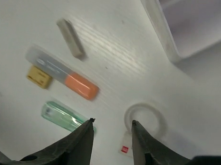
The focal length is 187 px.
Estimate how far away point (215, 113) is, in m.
0.249
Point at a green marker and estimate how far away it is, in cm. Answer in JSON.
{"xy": [65, 116], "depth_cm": 27.1}
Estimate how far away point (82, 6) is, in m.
0.263
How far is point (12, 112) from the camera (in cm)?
29.6
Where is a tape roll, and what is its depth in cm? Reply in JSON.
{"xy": [146, 119], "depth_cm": 26.4}
